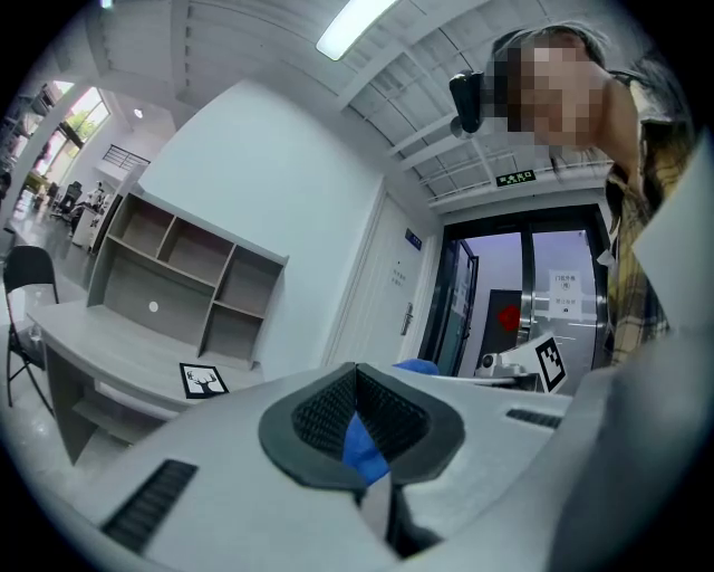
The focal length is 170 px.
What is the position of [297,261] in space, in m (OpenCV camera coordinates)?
(-0.254, -0.096, 0.714)

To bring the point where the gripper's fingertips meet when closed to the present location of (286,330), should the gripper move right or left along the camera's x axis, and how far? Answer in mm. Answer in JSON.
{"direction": "left", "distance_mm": 311}

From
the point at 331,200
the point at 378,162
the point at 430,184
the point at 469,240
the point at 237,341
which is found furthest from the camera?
the point at 469,240

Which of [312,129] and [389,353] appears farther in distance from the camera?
[389,353]

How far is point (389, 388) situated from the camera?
74 millimetres

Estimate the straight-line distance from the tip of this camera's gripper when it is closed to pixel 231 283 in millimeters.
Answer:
676

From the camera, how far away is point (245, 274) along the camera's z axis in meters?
0.606

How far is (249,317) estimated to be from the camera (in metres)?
0.625

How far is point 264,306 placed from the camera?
65.6 centimetres

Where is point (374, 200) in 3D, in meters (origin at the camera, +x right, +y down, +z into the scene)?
(0.112, -0.493, 0.933)

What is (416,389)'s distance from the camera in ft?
0.227

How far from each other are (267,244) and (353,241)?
0.427 meters

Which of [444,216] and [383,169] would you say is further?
[444,216]

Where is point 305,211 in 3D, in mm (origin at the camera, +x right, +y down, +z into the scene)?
(-227, -327, 713)

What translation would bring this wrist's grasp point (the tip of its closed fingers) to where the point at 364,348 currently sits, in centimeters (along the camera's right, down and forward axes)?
(4.5, 32.7, 85.1)

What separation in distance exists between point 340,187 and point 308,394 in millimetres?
925

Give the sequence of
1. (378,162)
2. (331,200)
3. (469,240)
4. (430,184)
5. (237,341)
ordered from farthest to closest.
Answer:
1. (469,240)
2. (430,184)
3. (378,162)
4. (331,200)
5. (237,341)

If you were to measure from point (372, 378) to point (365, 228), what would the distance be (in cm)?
89.7

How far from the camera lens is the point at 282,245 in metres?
0.669

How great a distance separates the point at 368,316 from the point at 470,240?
1501mm

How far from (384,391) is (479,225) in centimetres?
176.6

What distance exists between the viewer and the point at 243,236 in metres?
0.576

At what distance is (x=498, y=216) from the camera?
3.664ft

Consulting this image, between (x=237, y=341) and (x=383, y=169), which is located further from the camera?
(x=383, y=169)

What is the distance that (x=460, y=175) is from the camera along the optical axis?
1037 mm

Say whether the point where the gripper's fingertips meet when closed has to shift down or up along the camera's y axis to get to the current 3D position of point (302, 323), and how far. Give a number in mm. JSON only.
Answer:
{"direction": "down", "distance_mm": 127}

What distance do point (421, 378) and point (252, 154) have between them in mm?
885
